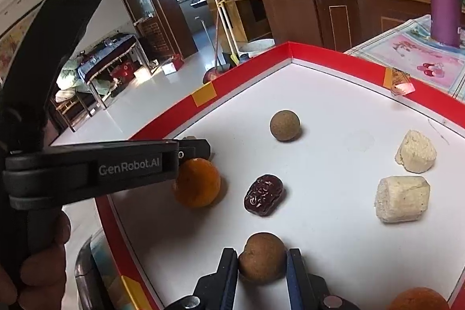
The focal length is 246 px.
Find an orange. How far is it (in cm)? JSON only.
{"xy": [196, 182], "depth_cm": 14.7}
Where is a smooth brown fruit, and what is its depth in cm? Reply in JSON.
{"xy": [263, 257], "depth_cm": 11.5}
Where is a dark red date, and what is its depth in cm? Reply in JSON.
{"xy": [263, 194], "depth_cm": 14.1}
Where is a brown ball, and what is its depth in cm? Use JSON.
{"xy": [284, 126], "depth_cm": 17.3}
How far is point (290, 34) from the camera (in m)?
1.323
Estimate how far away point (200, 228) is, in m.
0.155
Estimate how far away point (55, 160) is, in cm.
6.1
